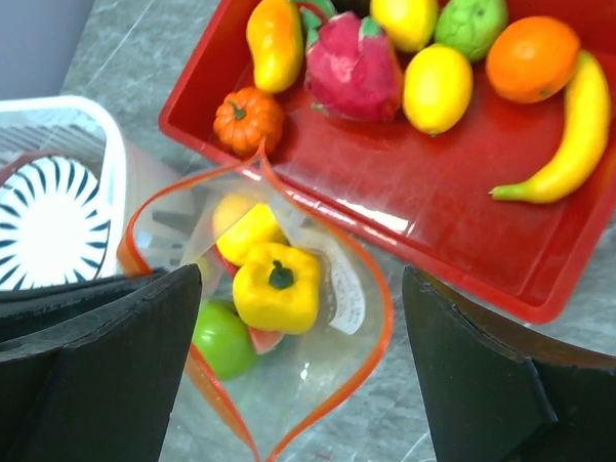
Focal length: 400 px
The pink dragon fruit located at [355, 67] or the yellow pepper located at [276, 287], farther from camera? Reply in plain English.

Farther: the pink dragon fruit

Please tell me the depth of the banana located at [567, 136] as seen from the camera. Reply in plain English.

Somewhere near 36.4 cm.

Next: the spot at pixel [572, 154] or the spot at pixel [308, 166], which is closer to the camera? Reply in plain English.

Going with the spot at pixel [572, 154].

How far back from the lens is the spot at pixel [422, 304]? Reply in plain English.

It's about 11.9 cm away.

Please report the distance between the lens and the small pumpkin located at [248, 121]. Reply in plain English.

Estimated at 44.2 cm.

